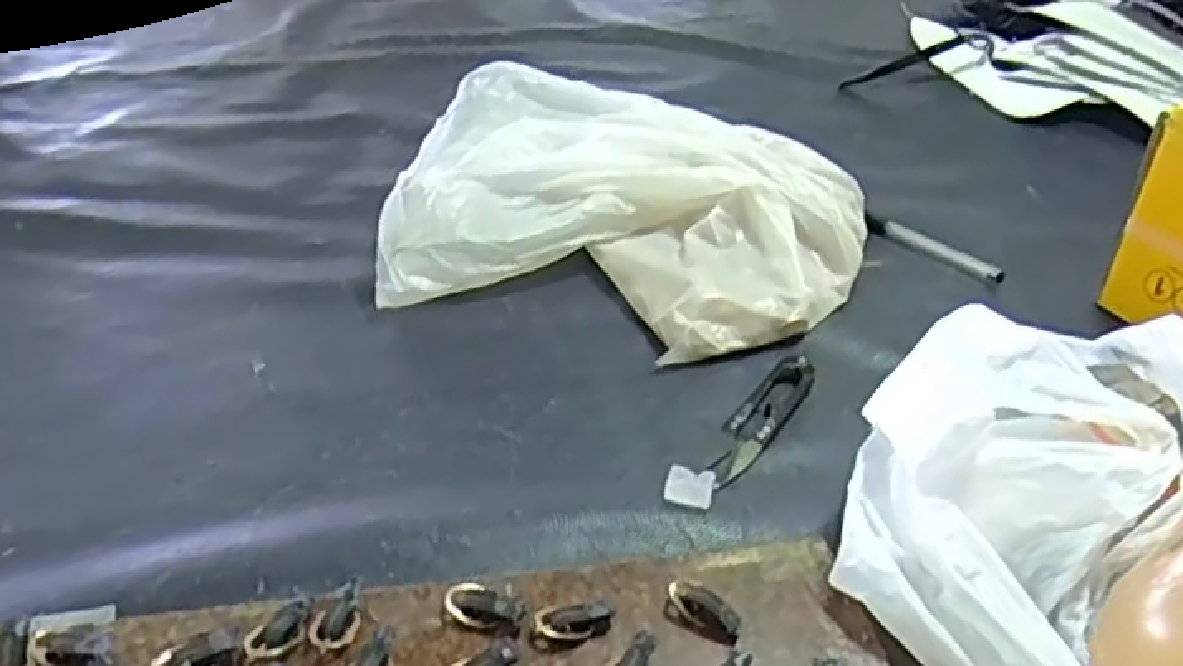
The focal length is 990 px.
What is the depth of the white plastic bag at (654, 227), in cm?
58.4
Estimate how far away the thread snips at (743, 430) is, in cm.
44.4
